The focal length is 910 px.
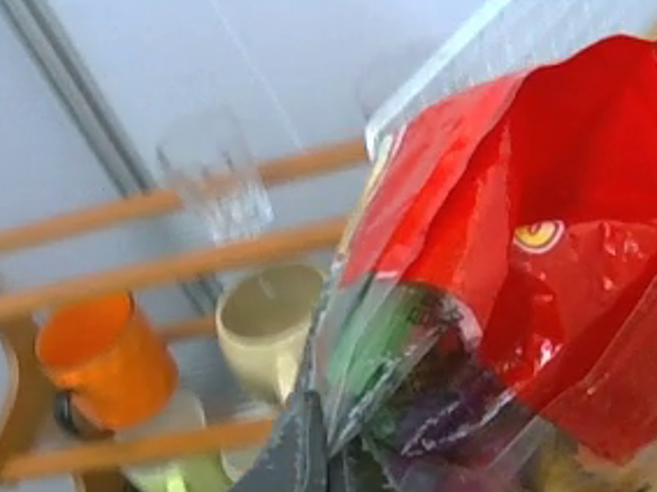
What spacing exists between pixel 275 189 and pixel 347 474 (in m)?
0.559

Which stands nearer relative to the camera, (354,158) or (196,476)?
(354,158)

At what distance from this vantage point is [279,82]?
74.2cm

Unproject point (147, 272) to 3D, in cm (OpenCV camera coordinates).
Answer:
(-12.4, 1.9, 62.4)

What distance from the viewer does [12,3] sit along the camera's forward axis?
0.805m

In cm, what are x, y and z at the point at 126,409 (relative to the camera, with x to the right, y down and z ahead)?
(-15.6, 12.7, 69.6)

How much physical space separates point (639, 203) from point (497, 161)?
0.033 meters

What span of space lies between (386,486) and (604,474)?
78 mm

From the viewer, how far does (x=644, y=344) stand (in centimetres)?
16.1

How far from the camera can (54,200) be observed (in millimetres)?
882

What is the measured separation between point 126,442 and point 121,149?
0.329 metres

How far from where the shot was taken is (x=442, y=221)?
0.431ft

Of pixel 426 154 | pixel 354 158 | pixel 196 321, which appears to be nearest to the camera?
pixel 426 154

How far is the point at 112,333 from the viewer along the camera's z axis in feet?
2.303

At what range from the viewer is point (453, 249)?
5.12 inches

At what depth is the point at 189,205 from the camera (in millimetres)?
614

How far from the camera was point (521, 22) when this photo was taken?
0.339 metres

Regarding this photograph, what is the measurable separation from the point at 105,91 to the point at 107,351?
312 mm

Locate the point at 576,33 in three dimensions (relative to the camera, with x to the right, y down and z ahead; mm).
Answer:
(99, -84, 368)

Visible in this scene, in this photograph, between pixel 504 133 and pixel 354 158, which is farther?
pixel 354 158

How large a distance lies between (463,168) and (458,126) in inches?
0.46

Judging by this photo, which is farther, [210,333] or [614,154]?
[210,333]

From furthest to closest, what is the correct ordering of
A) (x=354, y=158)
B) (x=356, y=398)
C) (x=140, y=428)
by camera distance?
(x=140, y=428), (x=354, y=158), (x=356, y=398)
